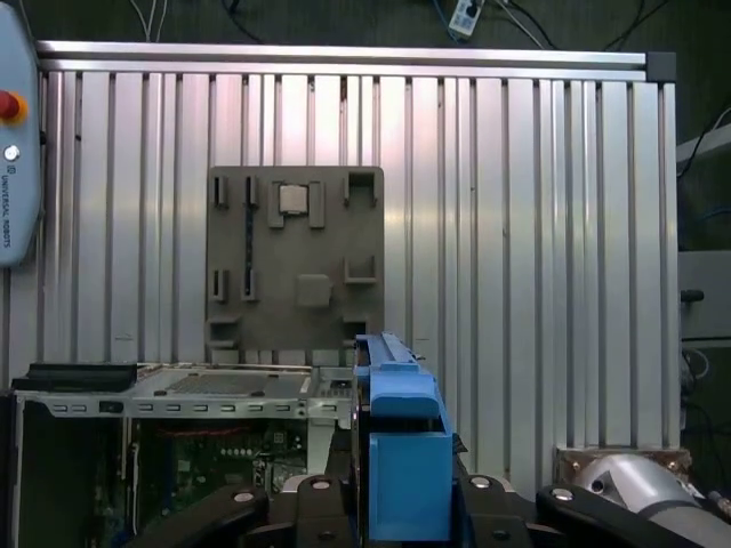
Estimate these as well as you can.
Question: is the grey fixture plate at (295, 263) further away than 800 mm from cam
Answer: no

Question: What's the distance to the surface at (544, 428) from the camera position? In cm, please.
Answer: about 55.0 cm

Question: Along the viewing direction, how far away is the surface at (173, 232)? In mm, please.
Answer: about 541 mm

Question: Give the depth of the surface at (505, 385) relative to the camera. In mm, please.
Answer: about 552 mm

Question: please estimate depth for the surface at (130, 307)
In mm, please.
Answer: about 537 mm

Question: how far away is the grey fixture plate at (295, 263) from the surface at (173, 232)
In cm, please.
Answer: about 15.2 cm

